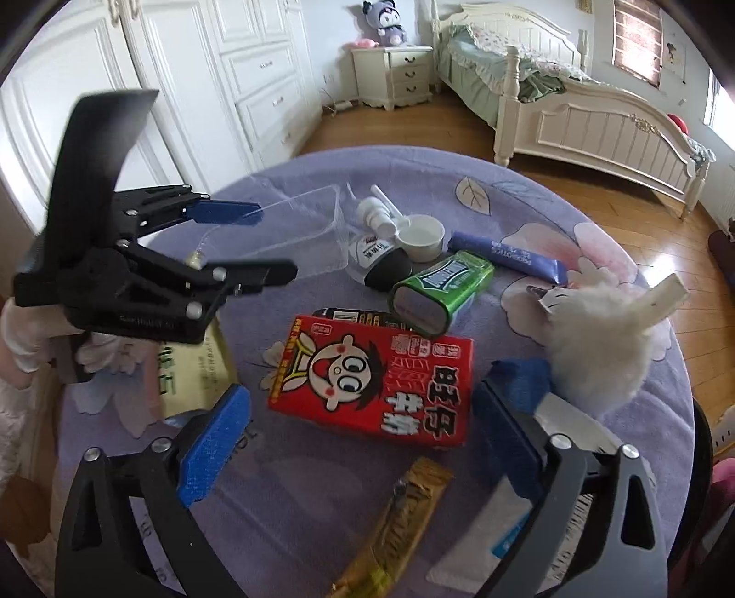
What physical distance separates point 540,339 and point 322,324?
0.128m

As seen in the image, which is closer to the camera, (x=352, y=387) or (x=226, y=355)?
(x=352, y=387)

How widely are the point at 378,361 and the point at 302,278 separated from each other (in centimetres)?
10.1

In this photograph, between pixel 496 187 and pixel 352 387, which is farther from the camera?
pixel 496 187

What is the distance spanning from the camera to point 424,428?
103 millimetres

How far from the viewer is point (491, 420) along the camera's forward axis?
0.088 m

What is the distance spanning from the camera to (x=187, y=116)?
22.45 inches

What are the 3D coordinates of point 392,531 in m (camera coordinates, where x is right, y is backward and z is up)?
(0.014, -0.099, -0.103)

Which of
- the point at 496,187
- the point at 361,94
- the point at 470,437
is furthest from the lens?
the point at 361,94

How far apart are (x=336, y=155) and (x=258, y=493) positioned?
0.324m

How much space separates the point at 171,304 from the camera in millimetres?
101

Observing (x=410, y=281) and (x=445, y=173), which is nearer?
(x=410, y=281)

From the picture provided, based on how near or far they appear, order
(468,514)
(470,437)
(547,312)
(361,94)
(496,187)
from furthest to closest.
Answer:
(361,94), (496,187), (547,312), (470,437), (468,514)

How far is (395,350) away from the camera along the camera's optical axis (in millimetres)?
122

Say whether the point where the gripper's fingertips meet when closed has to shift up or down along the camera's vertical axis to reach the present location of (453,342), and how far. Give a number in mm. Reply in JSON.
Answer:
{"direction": "up", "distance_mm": 21}

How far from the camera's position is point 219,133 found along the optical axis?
74.5 centimetres

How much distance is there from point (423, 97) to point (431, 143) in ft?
3.465

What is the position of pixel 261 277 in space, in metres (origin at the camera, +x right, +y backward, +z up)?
(-0.052, -0.143, 0.016)

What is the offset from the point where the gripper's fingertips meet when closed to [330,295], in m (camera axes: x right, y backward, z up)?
(-0.020, -0.056, 0.044)

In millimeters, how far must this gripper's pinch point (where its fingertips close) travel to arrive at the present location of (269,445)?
63

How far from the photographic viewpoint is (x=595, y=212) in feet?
3.281

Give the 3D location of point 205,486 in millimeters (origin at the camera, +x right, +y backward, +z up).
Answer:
(-47, -63, -54)

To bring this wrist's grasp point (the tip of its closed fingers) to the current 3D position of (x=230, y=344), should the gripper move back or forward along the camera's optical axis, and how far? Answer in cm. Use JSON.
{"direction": "forward", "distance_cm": 4.4}

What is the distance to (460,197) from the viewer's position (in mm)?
224

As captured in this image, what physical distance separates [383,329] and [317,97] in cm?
238.5

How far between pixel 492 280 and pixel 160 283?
19.4 centimetres

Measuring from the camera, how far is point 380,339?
0.125 m
